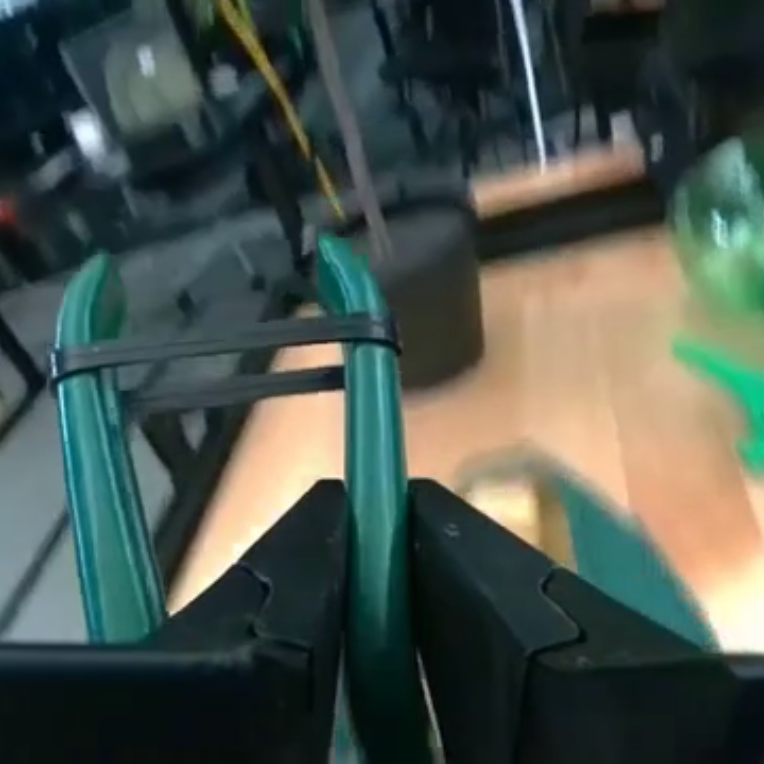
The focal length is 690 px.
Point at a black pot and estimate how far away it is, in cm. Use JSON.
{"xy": [431, 268], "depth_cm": 38.7}
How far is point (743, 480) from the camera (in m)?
0.304
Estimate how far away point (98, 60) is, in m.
2.715
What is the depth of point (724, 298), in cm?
36.2
